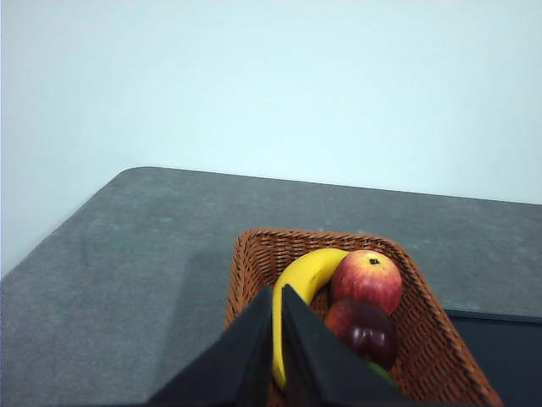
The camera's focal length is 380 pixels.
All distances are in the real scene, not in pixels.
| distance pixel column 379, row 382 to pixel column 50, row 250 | 50 cm |
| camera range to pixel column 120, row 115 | 70 cm |
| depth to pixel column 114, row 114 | 70 cm |
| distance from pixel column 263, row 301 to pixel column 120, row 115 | 69 cm |
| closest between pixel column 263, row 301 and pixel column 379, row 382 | pixel column 379, row 382 |
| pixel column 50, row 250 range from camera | 47 cm |
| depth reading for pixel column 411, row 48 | 66 cm |
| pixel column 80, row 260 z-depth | 46 cm |
